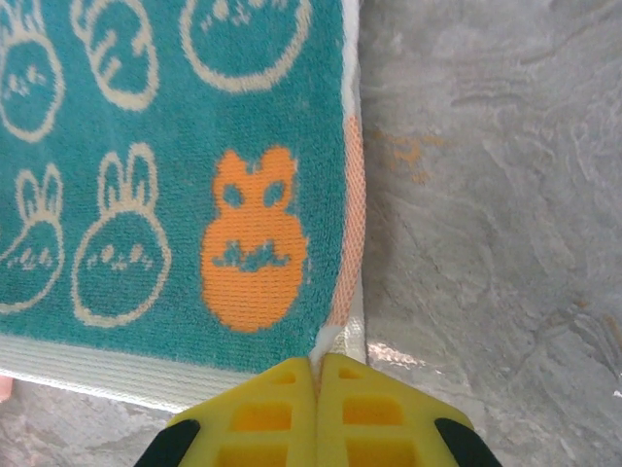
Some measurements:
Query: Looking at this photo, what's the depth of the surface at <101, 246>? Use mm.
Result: about 153 mm
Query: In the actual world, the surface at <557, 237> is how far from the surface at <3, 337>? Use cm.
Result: about 21.8 cm
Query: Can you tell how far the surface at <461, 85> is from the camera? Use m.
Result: about 0.104 m
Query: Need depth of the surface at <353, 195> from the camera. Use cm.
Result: about 10.8 cm
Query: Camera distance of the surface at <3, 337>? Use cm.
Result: about 16.7 cm
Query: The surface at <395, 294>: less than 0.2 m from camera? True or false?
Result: true
